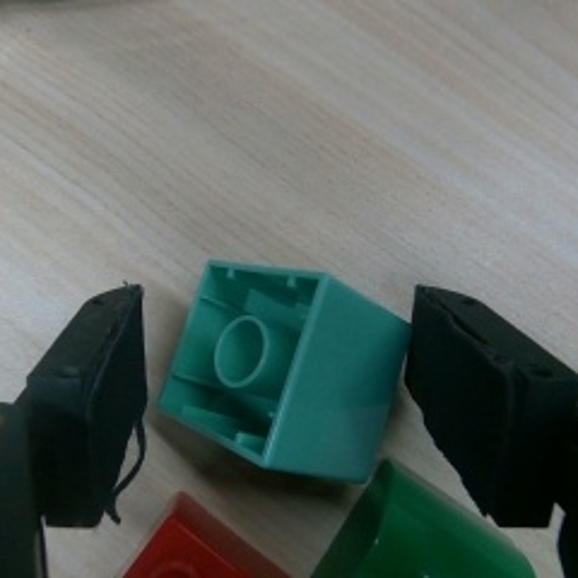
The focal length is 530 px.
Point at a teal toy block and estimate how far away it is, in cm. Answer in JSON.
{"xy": [292, 350], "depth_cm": 8.3}
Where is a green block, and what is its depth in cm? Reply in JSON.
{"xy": [408, 535], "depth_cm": 9.1}
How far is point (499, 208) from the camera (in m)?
0.118
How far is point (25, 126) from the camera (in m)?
0.121
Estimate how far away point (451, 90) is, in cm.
12.2
